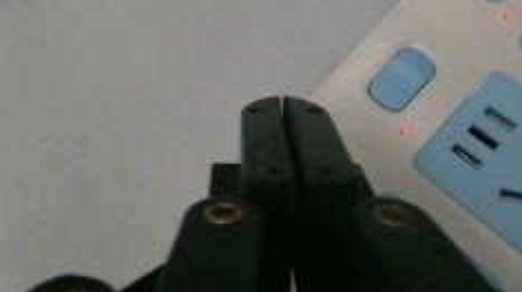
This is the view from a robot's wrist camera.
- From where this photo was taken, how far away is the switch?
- ~13 cm.
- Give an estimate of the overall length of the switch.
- ~2 cm.
